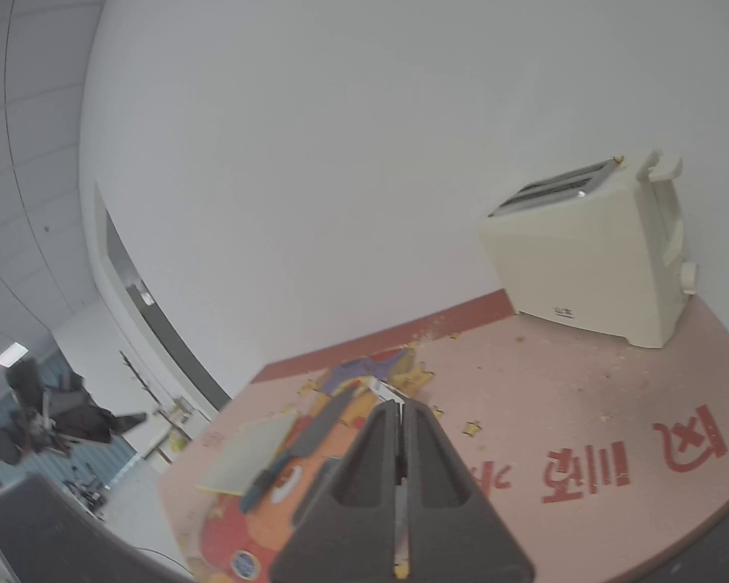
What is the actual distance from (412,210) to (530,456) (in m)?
0.39

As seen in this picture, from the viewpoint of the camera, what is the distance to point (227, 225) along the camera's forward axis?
660 mm

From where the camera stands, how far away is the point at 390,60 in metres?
0.30

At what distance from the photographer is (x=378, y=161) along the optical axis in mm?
406

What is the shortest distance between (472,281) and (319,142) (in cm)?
37.3

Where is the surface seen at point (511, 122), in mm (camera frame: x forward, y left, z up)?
(288, -199, 236)

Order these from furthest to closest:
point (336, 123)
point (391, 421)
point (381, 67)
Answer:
1. point (336, 123)
2. point (381, 67)
3. point (391, 421)

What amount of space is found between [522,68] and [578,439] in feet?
1.38

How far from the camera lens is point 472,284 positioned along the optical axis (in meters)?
0.45

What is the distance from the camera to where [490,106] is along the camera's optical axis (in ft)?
0.94

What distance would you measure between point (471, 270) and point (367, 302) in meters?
0.23

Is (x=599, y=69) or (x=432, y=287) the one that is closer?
(x=599, y=69)

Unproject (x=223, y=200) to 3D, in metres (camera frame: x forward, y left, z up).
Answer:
(0.616, 0.363, 0.221)

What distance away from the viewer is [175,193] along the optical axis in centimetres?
69.4

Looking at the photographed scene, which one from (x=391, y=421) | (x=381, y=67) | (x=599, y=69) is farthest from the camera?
(x=381, y=67)

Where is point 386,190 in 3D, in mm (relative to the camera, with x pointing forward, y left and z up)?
(430, -35, 172)

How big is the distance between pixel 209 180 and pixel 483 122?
637 millimetres

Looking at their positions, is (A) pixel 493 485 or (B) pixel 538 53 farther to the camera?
(B) pixel 538 53

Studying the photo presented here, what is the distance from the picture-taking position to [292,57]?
35.2 cm

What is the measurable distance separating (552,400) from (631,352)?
0.08 metres

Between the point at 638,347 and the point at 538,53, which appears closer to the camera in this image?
the point at 638,347

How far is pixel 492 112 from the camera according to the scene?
0.29 metres

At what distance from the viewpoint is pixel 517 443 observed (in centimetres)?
15.7
